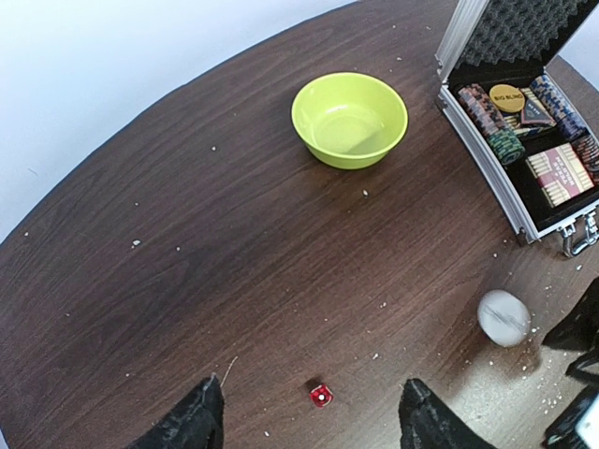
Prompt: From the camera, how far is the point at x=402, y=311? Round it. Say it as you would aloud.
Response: eleven inches

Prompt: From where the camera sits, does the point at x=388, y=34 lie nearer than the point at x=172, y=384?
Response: no

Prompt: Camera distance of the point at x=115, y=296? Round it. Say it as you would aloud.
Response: twelve inches

